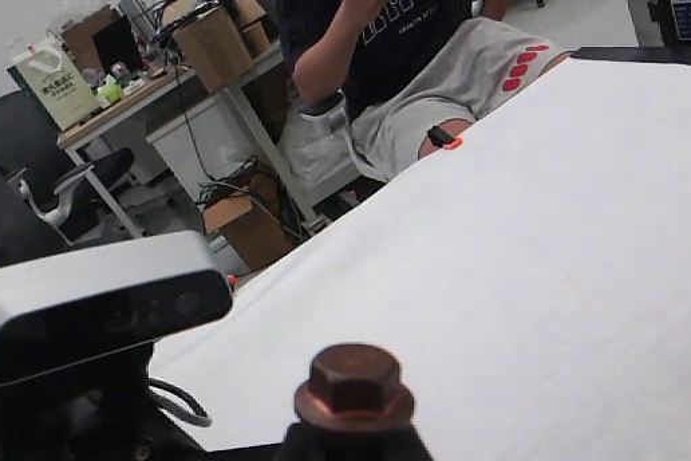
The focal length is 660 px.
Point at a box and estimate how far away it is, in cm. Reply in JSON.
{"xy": [213, 47], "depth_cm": 202.2}
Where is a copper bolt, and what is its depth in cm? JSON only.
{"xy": [352, 394], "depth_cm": 10.0}
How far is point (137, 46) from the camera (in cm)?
296.5
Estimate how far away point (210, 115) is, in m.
2.617
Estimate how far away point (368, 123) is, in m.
1.500
